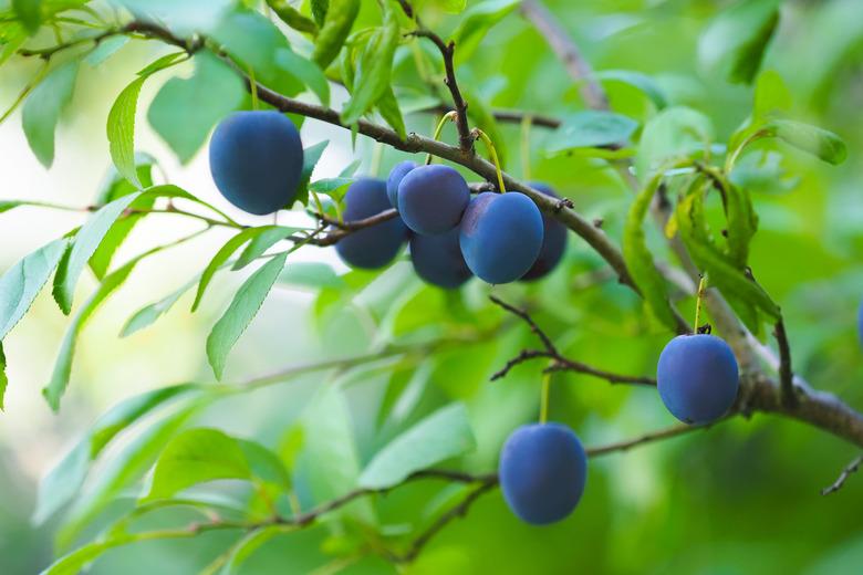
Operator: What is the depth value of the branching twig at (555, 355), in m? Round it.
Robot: About 0.43m
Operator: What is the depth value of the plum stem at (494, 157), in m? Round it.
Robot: About 0.37m
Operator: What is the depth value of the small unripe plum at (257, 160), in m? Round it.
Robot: About 0.38m
